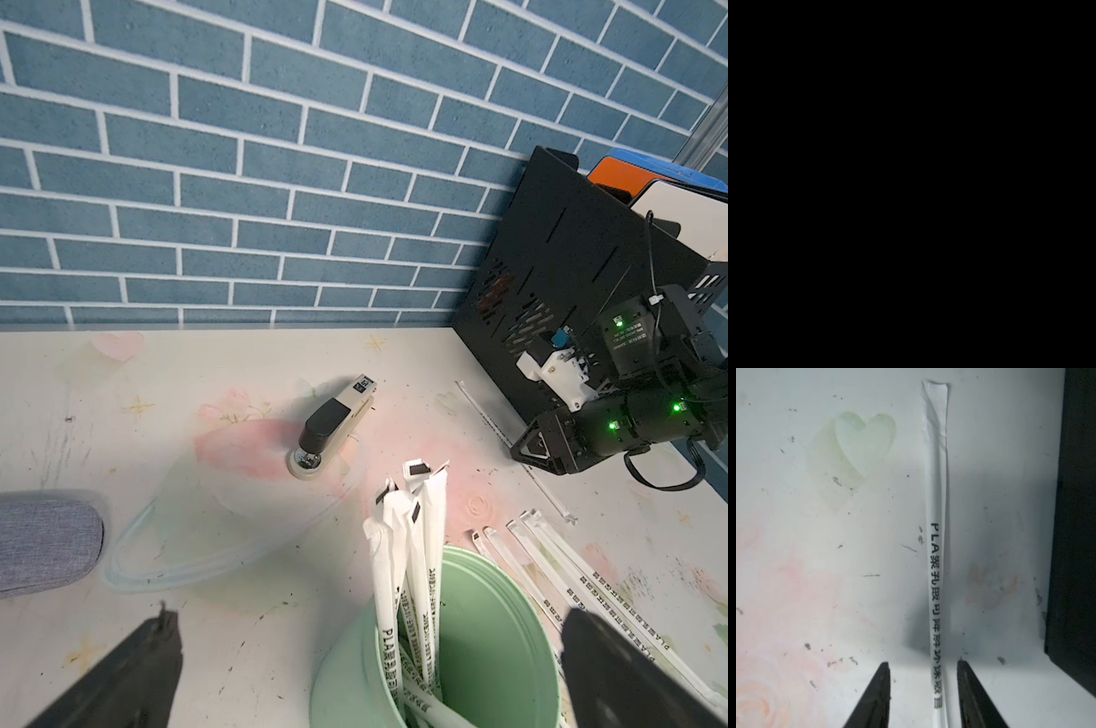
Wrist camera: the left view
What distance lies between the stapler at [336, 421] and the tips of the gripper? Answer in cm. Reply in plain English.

The Euclidean distance from the gripper fingertips to the stapler at [336, 421] is 33 centimeters.

